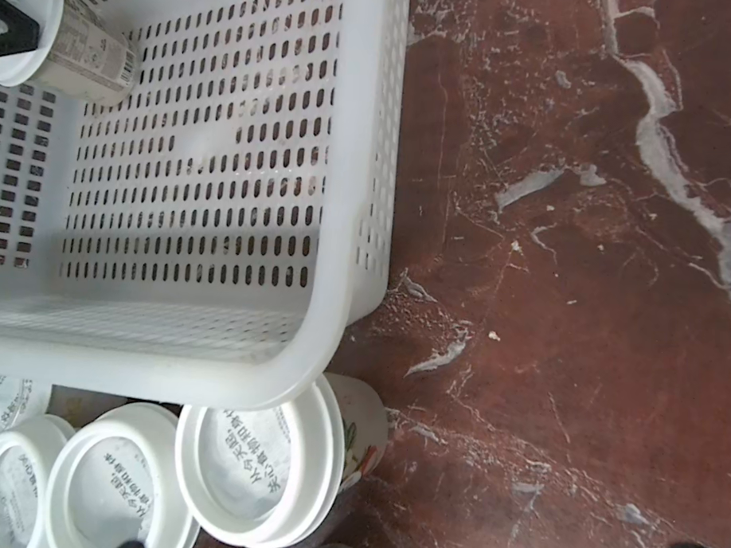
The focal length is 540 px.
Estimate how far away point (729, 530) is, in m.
0.200
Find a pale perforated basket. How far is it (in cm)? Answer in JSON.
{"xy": [149, 248], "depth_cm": 34.5}
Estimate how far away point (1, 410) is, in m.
0.305
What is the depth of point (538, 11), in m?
0.263
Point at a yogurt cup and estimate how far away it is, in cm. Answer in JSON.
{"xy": [266, 464], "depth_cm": 21.4}
